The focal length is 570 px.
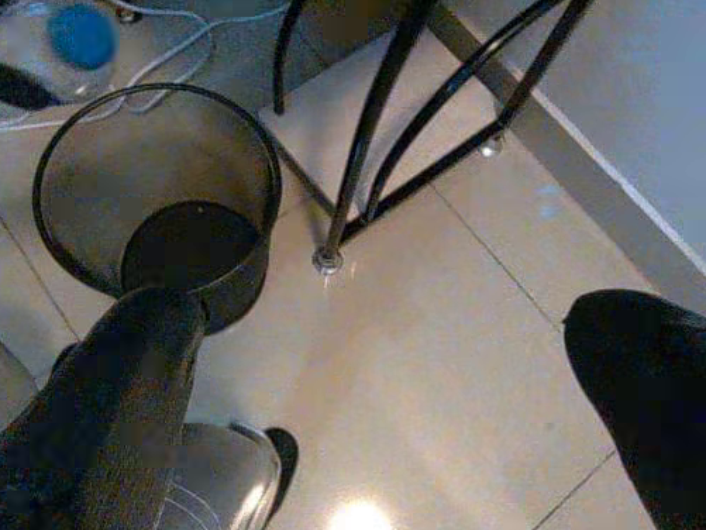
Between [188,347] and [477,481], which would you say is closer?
[188,347]

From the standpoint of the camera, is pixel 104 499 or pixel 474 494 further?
pixel 474 494

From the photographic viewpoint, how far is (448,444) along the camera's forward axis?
0.728 m

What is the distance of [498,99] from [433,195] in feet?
0.672

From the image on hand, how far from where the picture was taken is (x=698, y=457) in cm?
6.9

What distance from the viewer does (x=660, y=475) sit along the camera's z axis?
7.6 centimetres

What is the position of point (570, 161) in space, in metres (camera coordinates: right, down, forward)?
(0.316, -0.151, 0.833)

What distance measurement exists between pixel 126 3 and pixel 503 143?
0.621 metres

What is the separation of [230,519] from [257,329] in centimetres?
48.8

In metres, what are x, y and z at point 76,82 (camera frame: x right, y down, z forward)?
(-0.147, -0.097, 0.300)

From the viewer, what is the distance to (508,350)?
77.2 centimetres

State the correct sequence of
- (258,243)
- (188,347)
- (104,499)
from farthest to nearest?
(258,243) > (188,347) > (104,499)

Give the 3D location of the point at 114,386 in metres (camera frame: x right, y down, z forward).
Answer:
(-0.028, 0.014, 0.068)

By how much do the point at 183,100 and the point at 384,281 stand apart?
1.134 ft

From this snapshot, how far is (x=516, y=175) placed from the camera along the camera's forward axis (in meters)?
0.847

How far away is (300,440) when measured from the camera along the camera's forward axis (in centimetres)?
71.6

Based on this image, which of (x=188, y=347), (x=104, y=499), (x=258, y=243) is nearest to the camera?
(x=104, y=499)

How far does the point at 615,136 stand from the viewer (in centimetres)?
76.4

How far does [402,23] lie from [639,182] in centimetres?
48.6

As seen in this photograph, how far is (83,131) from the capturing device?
0.598m

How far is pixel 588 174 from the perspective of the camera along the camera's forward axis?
83.3cm

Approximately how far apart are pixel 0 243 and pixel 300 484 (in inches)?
20.07
